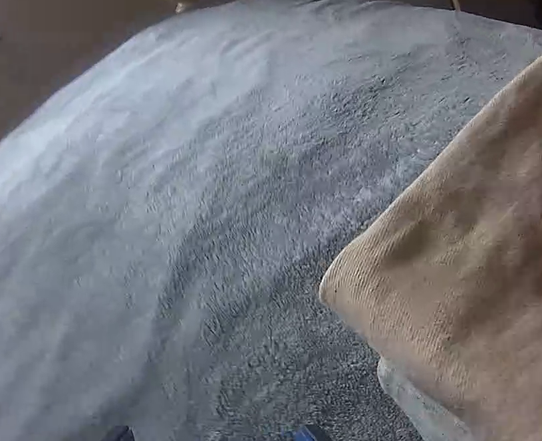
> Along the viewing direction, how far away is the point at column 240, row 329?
23.2 cm
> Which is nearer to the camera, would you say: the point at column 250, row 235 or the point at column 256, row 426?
the point at column 256, row 426
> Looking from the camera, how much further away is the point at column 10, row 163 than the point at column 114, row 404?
37.6 cm
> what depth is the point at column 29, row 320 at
31.6 cm
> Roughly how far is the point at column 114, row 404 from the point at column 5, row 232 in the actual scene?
30.2 cm
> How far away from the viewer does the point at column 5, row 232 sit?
44.8 cm
